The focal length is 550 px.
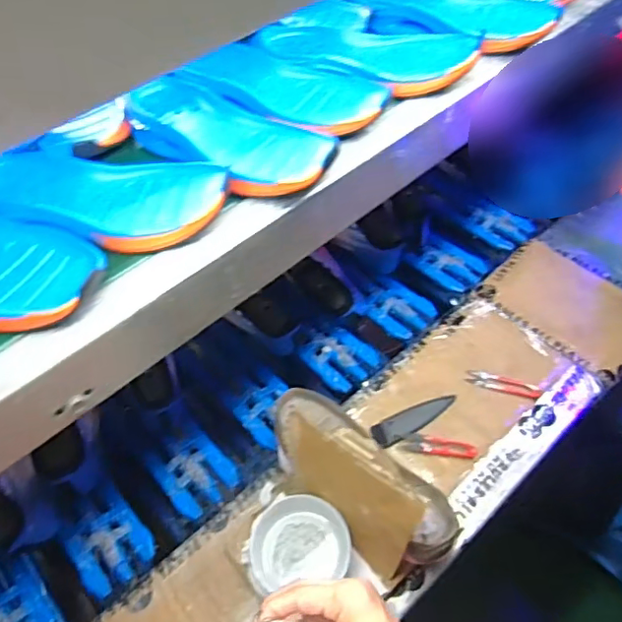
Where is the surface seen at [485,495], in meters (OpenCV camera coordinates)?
(0.225, 0.238, 0.709)

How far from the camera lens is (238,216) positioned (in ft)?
1.62

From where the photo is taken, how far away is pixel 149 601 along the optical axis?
0.65 m

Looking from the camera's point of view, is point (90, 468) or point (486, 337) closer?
point (90, 468)

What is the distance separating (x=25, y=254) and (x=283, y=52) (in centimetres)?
35.5

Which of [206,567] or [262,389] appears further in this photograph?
[262,389]

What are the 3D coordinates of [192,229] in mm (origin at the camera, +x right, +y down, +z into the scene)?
(-99, -68, 460)

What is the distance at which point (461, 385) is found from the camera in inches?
31.37

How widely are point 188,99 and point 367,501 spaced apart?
18.16 inches

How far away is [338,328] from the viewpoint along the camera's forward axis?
92.5cm

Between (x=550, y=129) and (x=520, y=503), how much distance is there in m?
0.86

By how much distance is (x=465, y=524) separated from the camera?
2.258 ft

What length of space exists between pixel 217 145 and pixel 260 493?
44.2 centimetres

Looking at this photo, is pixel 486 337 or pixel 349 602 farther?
pixel 486 337

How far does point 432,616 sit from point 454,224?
96.7 centimetres

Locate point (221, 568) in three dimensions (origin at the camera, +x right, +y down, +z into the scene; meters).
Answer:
(-0.108, 0.312, 0.668)

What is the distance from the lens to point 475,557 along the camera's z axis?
4.496 ft

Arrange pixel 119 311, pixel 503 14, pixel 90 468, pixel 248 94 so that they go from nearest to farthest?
pixel 119 311, pixel 248 94, pixel 503 14, pixel 90 468

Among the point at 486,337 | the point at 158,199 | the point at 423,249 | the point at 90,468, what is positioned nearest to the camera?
the point at 158,199

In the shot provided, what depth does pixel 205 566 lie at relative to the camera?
0.67 meters

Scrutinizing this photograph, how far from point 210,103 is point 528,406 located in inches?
22.69

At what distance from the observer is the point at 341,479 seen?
1.969 feet

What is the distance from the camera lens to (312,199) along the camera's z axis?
52.2cm
